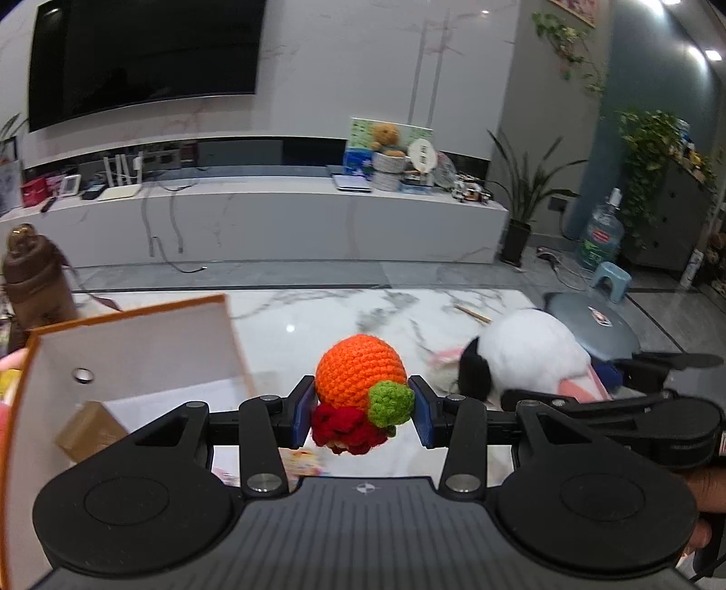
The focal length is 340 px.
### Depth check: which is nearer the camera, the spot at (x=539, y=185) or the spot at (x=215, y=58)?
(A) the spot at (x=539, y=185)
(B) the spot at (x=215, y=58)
(B) the spot at (x=215, y=58)

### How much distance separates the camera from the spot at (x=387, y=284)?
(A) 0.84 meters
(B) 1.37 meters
(B) 1.37 meters

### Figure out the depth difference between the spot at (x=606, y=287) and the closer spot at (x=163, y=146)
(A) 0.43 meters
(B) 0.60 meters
(A) 0.43 meters

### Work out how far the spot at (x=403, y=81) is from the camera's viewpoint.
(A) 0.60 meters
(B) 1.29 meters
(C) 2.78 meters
(B) 1.29 meters

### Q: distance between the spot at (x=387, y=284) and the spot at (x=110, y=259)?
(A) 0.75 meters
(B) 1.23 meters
(B) 1.23 meters

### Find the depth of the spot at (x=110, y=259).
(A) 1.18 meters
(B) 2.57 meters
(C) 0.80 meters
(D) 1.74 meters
(A) 1.18 meters

